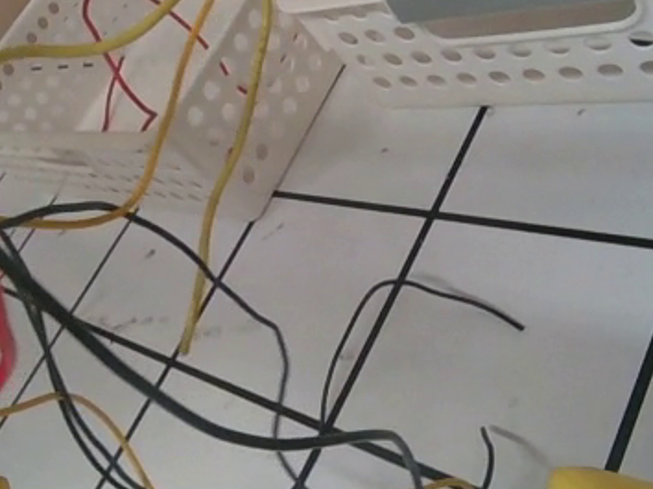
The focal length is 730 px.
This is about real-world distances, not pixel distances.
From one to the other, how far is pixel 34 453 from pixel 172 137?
18.0 cm

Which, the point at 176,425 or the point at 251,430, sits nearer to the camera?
the point at 251,430

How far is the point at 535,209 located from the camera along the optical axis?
288 millimetres

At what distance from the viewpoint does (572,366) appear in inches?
9.71

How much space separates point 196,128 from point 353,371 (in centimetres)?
12.7

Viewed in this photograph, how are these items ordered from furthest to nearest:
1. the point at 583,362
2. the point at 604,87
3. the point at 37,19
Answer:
the point at 37,19
the point at 604,87
the point at 583,362

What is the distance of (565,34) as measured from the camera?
26.1 centimetres

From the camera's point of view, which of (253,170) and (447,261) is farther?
(253,170)

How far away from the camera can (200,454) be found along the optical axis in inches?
11.99

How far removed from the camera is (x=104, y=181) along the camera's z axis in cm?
40.6

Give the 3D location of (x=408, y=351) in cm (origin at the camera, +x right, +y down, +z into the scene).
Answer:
(3.1, 4.1, 28.1)

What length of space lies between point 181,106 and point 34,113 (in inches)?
9.97

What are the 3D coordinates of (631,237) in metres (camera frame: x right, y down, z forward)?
(0.105, -0.003, 0.262)

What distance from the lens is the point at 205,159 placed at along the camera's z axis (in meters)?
0.331

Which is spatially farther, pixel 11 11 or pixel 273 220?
pixel 11 11

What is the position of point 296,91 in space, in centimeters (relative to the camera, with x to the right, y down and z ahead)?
(-1.6, -7.8, 37.3)

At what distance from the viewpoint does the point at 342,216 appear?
34.0 cm

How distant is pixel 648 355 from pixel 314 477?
0.122 metres

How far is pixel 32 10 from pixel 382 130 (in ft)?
0.981

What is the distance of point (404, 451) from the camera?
25.9 cm

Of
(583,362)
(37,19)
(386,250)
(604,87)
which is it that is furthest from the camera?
(37,19)

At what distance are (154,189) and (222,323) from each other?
92 mm

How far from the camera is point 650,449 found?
0.220 metres
